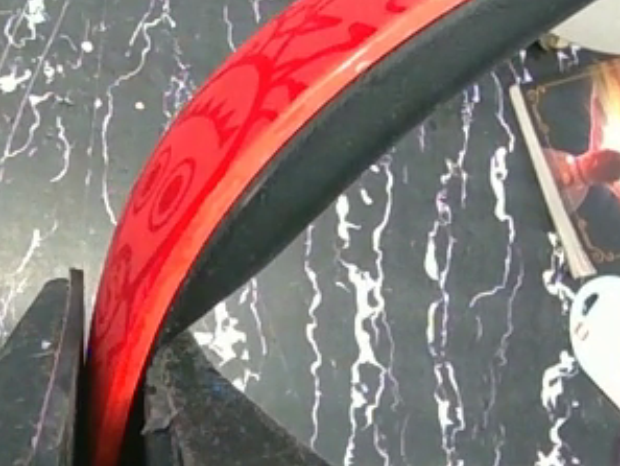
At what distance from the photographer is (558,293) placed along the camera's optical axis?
69.0 cm

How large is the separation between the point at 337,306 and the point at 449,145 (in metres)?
0.148

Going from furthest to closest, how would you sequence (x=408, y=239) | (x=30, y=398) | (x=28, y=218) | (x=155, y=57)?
(x=408, y=239) > (x=155, y=57) > (x=28, y=218) > (x=30, y=398)

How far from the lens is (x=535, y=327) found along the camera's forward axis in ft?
2.220

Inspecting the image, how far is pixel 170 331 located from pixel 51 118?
0.442 m

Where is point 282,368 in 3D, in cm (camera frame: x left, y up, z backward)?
(1.9, -8.5, -57.7)

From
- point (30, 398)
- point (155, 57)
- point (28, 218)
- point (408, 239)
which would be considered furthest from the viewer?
point (408, 239)

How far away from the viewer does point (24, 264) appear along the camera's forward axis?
504 millimetres

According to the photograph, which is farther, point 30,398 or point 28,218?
point 28,218

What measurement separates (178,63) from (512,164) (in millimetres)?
260

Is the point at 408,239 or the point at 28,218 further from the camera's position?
the point at 408,239

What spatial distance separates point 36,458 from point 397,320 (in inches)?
21.70

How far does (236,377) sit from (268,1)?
9.79 inches

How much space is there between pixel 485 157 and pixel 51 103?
12.41 inches

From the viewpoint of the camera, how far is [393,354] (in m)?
0.618

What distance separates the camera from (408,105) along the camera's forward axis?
107 mm

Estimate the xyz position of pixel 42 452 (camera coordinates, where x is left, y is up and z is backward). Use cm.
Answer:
(2.5, -2.0, -8.1)

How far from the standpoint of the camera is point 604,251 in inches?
27.57

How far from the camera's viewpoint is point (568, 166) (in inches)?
27.56

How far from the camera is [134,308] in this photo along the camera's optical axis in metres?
0.106

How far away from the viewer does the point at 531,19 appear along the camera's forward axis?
107mm

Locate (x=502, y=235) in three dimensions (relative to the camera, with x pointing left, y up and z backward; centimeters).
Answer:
(-13.0, -0.1, -67.3)
